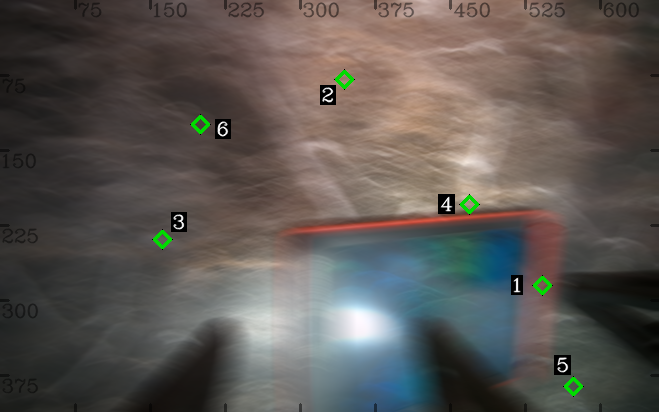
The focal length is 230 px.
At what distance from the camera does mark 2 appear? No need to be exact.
About 14 cm.
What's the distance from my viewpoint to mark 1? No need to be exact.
About 20 cm.
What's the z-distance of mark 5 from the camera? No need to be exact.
About 24 cm.
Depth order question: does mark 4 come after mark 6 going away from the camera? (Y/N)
Y.
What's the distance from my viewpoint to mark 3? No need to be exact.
About 12 cm.
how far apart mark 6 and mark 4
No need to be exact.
About 19 cm.
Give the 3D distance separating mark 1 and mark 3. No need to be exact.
About 29 cm.
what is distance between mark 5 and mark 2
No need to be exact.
About 36 cm.
